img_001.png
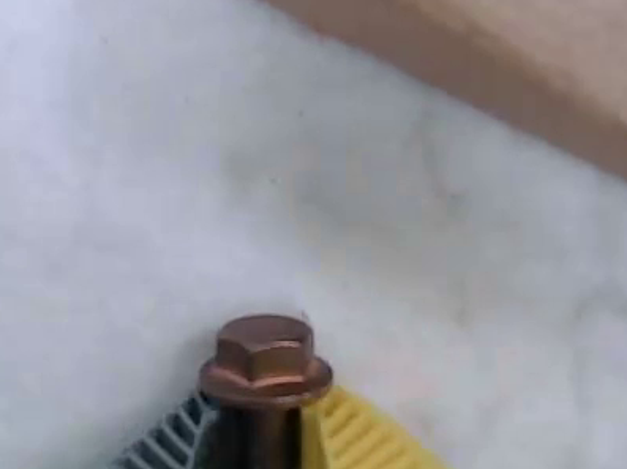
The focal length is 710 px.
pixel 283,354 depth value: 112 mm
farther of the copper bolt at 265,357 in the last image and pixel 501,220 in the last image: pixel 501,220 in the last image
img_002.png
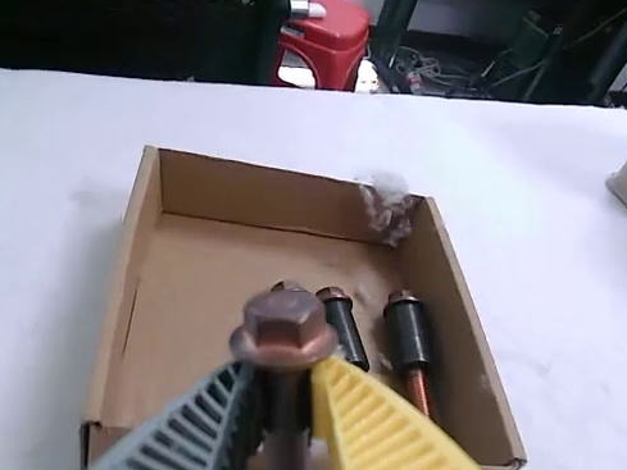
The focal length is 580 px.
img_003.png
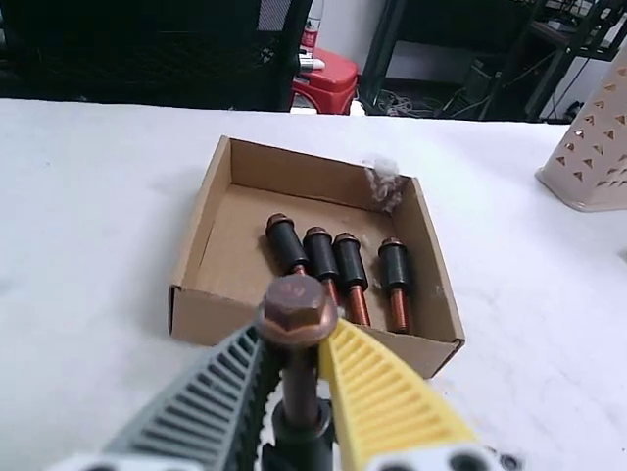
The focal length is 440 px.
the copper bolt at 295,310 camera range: 114 mm
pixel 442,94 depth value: 2339 mm
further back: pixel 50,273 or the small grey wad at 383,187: the small grey wad at 383,187
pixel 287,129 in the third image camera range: 486 mm
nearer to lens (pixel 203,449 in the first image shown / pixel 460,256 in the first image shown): pixel 203,449 in the first image shown
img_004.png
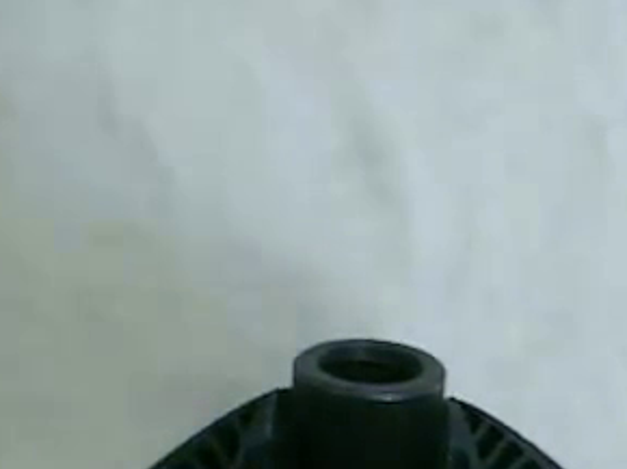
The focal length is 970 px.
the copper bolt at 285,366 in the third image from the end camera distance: 111 mm
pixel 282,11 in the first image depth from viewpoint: 129 mm
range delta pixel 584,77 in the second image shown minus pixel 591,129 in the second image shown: 1270 mm
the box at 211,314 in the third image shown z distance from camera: 239 mm
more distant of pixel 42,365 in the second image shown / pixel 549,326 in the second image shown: pixel 549,326 in the second image shown
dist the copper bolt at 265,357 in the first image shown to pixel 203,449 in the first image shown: 17 mm
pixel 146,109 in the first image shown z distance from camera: 126 mm
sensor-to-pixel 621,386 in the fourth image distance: 157 mm
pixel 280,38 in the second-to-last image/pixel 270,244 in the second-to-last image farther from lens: pixel 280,38 in the second-to-last image
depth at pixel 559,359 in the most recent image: 157 mm
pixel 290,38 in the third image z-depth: 737 mm
